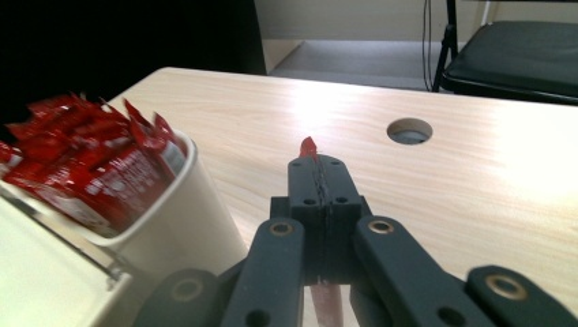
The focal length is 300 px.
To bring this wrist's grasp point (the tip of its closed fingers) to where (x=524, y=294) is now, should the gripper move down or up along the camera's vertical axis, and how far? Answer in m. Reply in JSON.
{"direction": "down", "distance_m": 0.017}

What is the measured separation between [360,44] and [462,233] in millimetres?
2021

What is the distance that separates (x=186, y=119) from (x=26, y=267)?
0.35m

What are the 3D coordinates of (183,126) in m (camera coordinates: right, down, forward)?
(-0.163, -0.058, 0.459)

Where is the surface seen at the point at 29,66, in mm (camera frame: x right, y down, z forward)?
(-836, -313, 949)

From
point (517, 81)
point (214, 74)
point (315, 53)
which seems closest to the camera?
point (214, 74)

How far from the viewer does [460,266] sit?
222 millimetres

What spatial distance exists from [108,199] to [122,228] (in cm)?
1.8

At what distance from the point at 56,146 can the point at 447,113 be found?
0.38 meters

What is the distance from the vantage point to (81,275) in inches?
5.38

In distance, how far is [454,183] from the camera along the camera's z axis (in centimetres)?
27.8

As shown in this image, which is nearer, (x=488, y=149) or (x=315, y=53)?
(x=488, y=149)

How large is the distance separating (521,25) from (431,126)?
94.2 centimetres

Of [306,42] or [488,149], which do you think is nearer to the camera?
[488,149]

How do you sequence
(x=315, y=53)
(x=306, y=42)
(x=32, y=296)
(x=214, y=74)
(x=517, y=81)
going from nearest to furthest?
(x=32, y=296) < (x=214, y=74) < (x=517, y=81) < (x=315, y=53) < (x=306, y=42)

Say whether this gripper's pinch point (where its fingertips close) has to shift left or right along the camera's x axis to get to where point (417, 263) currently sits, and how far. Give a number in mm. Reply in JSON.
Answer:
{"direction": "right", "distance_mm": 17}

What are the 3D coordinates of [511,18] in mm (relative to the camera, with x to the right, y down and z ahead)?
(910, -590, 1198)

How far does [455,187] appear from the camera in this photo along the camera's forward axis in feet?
0.90

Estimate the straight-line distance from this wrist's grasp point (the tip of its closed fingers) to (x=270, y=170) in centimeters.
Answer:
23.3

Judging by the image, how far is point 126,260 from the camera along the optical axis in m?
0.13

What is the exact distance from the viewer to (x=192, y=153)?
163 millimetres

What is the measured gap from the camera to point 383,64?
5.712ft

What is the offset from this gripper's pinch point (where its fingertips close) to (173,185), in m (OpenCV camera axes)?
(-0.065, 0.005, 0.034)

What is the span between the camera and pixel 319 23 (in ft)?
5.10

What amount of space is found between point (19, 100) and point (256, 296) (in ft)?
4.18

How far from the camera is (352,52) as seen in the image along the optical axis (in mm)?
1991

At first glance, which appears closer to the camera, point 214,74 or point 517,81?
point 214,74
